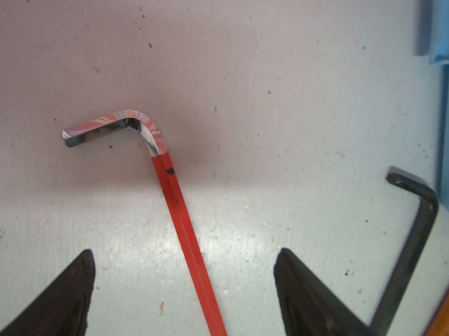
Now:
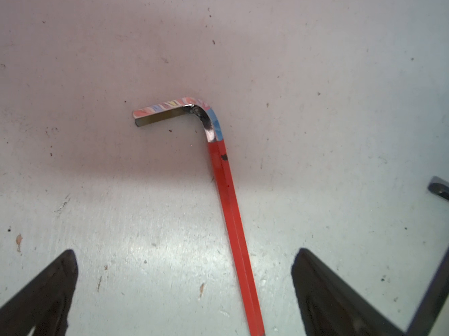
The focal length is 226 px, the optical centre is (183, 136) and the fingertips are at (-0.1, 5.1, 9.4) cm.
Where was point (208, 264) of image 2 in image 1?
[166, 281]
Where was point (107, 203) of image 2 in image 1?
[48, 232]
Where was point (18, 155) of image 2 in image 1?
out of view
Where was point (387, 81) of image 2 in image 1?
[339, 73]
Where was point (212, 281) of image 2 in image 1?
[172, 298]
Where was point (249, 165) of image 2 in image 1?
[201, 175]
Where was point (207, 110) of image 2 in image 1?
[148, 122]
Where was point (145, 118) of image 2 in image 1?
[79, 137]
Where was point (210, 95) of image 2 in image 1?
[151, 104]
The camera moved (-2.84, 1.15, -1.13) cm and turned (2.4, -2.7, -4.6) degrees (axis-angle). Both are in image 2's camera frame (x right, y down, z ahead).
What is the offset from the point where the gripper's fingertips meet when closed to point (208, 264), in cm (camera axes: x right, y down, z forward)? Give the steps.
Match in image 1: (166, 281)
Lens distortion: small
With the camera's turn undone = (166, 281) rotated by (-2.4, 2.7, 4.6) degrees = (164, 293)
Disparity in x = 164 − 208 = -44 px
Pixels from centre = 164 − 183 = -19 px
Depth = (focal length × move right − pixels from centre × move ahead) / disparity = (226 × (-2.84) − (-19) × (-1.13)) / (-44) = (-641.84 − 21.47) / (-44) = -663.31 / (-44) = 15.1 cm
Right of the camera ≈ 1.7 cm
Down from the camera ≈ 8.0 cm
Offset = (right, down, depth) − fingertips = (1.7, 8.0, 15.1) − (-0.1, 5.1, 9.4) = (1.8, 2.9, 5.7) cm
Would closing now pinch that exact spot? no
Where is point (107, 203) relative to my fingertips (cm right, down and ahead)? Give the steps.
Match in image 1: (48, 232)
Lens distortion: small
With the camera's turn undone = (48, 232) rotated by (-2.4, 2.7, 4.6) degrees = (52, 230)
Disparity in x = 52 − 107 = -55 px
Pixels from centre = 52 − 183 = -131 px
Depth = (focal length × move right − pixels from centre × move ahead) / disparity = (226 × (-2.84) − (-131) × (-1.13)) / (-55) = (-641.84 − 148.03) / (-55) = -789.87 / (-55) = 14.4 cm
Right of the camera ≈ -4.8 cm
Down from the camera ≈ 4.0 cm
Offset = (right, down, depth) − fingertips = (-4.8, 4.0, 14.4) − (-0.1, 5.1, 9.4) = (-4.7, -1.1, 5.0) cm
Would closing now pinch that exact spot? no
